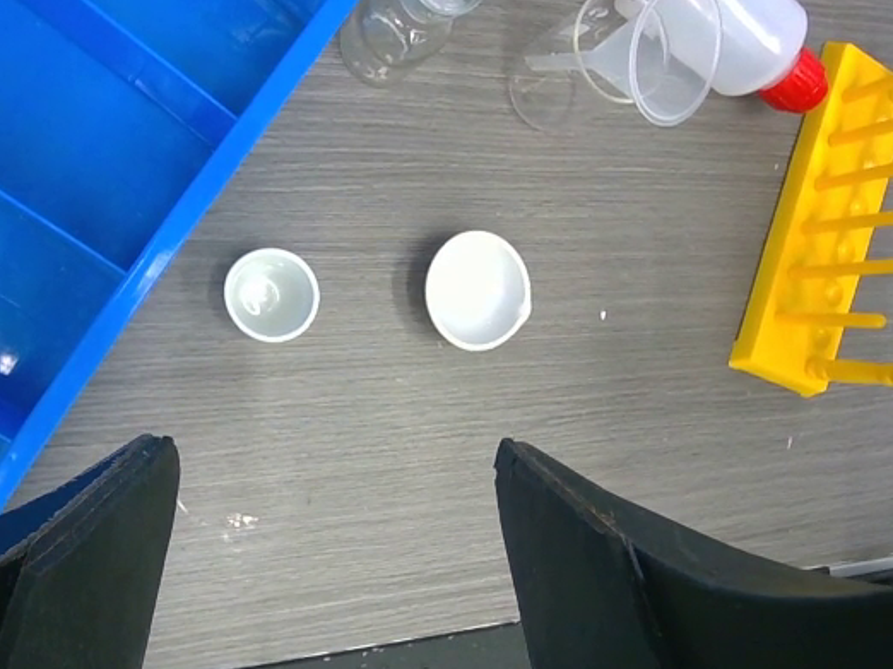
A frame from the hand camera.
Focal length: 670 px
Gripper's trailing side when heading for the white squeeze bottle seen at [768, 62], camera view: left or right? Answer: left
If arms enter from the left and right edges of the photo and the nearer arm always does the grasp, should the left arm take the blue bin seen at [28, 122]? Answer: yes
